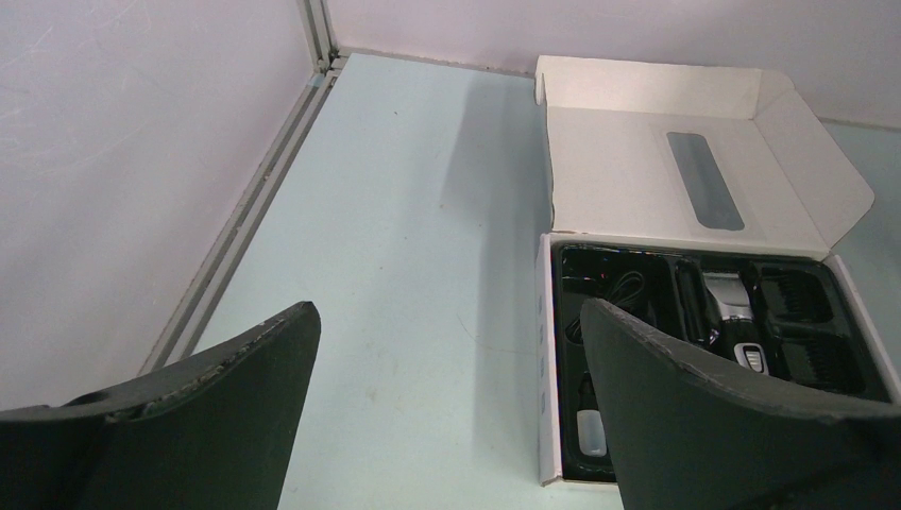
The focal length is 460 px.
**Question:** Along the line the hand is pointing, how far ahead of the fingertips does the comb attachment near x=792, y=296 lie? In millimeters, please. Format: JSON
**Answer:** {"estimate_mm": 148}

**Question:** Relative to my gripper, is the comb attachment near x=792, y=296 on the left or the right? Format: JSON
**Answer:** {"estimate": "right"}

